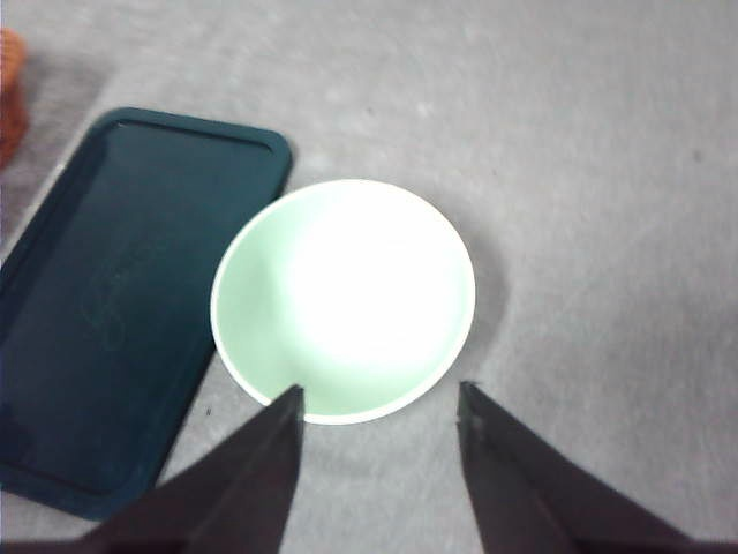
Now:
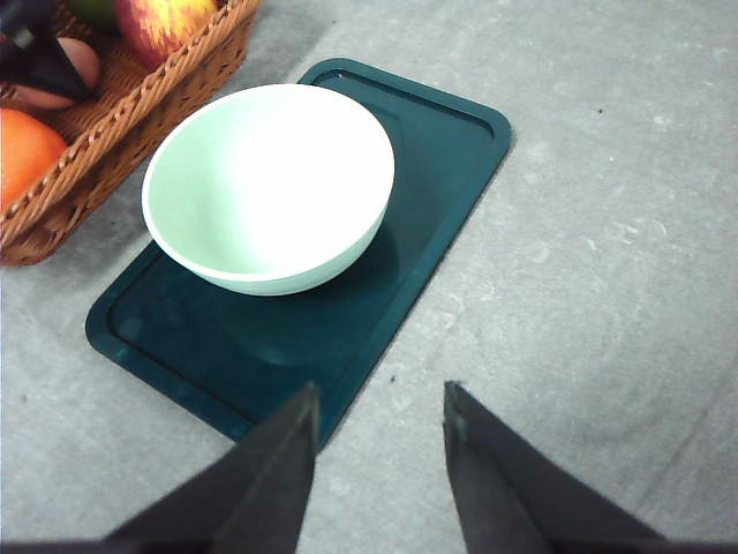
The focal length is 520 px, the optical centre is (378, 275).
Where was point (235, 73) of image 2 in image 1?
[21, 143]
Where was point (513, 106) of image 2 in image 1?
[292, 121]
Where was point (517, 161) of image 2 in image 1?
[300, 174]
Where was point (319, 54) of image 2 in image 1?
[103, 107]
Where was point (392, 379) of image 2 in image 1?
[208, 412]
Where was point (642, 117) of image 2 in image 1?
[407, 108]
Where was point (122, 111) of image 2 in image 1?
out of view
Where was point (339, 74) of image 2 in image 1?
[119, 124]
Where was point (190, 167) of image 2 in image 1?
out of view
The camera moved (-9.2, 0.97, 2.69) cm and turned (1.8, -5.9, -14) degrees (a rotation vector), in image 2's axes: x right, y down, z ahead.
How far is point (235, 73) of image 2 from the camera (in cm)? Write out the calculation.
In image 1: (21, 143)
Lens distortion: small
With the camera's turn undone = (21, 143) rotated by (-1.8, 5.9, 14) degrees = (134, 97)
Parallax in x = 134 − 235 = -101 px
Pixels from centre = 134 − 378 = -244 px
Depth = (focal length × move right − pixels from centre × move ahead) / parallax = (520 × (-9.2) − (-244) × 2.69) / (-101) = (-4784 − (-656.36)) / (-101) = -4127.64 / (-101) = 40.9 cm
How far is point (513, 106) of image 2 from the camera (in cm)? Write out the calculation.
In image 1: (292, 121)
Lens distortion: small
With the camera's turn undone = (292, 121) rotated by (-1.8, 5.9, 14) degrees = (383, 130)
Parallax in x = 383 − 513 = -130 px
Pixels from centre = 383 − 378 = 5 px
Depth = (focal length × move right − pixels from centre × move ahead) / parallax = (520 × (-9.2) − 5 × 2.69) / (-130) = (-4784 − 13.45) / (-130) = -4797.45 / (-130) = 36.9 cm
